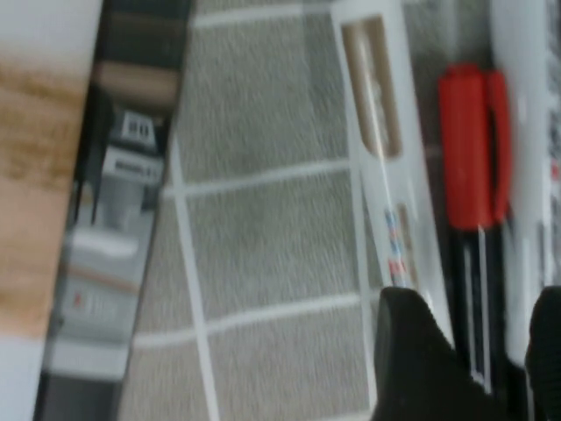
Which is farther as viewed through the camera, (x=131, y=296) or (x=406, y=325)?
(x=131, y=296)

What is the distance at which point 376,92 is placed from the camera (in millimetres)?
130

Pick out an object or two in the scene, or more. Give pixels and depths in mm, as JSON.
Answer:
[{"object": "red pen", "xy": [470, 157], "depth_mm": 144}, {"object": "white barrel", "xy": [381, 167], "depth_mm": 137}]

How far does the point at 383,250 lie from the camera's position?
0.15 m

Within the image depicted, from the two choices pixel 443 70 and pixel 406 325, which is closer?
pixel 406 325

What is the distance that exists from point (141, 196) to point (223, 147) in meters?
0.03

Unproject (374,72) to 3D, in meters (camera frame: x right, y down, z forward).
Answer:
(0.024, -0.035, 0.128)

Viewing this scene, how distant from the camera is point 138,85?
0.448 ft

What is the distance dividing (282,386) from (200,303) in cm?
3.7

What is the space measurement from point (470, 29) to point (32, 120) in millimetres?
116

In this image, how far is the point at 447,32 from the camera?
14.3 cm

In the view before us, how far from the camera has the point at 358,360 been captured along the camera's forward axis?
6.46 inches

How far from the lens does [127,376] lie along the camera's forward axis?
0.508ft

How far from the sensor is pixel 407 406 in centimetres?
6.2

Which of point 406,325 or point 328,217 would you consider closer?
point 406,325

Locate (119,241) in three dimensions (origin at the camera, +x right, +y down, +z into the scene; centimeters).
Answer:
(-4.2, 0.7, 14.5)

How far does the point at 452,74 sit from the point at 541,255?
5.4cm

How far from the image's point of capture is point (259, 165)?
5.78 inches
